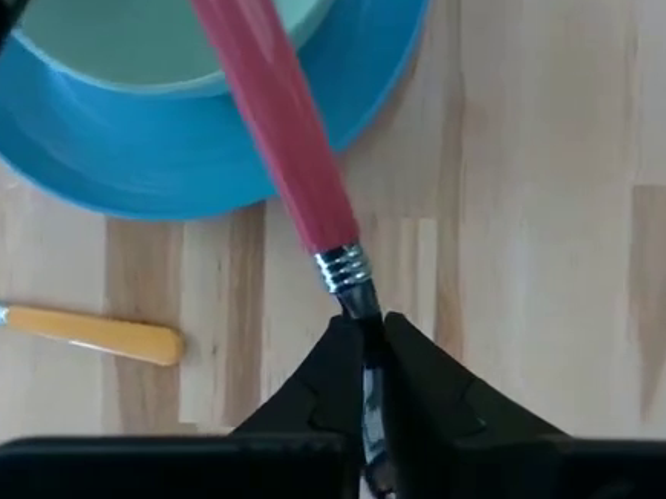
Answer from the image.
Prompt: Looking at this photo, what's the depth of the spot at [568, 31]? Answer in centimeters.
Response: 24.4 centimeters.

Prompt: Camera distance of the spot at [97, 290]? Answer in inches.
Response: 10.5 inches.

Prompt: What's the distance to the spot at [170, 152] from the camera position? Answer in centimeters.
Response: 25.0 centimeters.

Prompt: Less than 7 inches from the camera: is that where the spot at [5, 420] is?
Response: Nope.

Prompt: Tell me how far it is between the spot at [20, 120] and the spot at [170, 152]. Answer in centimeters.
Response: 7.8 centimeters.

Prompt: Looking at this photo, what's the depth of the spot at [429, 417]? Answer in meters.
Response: 0.065 meters.

